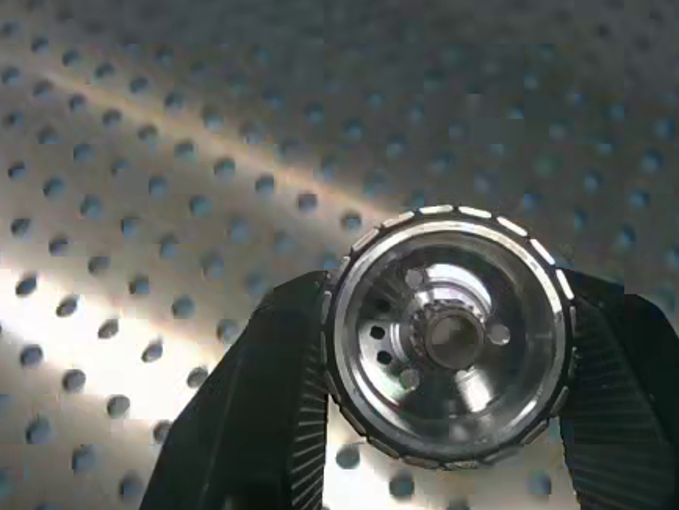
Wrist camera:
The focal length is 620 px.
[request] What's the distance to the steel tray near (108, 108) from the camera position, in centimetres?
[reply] Roughly 23.5 cm.
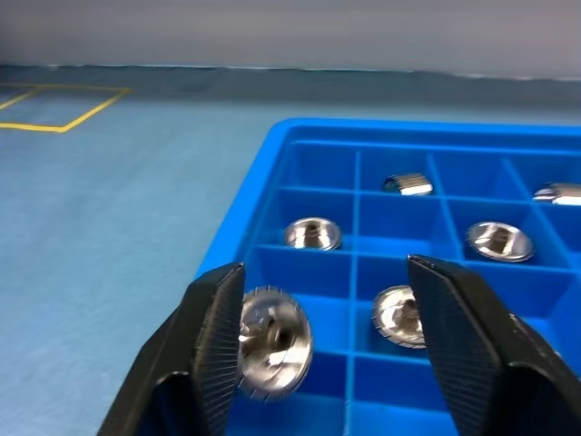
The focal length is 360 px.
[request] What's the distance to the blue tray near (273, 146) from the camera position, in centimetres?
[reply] Roughly 23.3 cm.
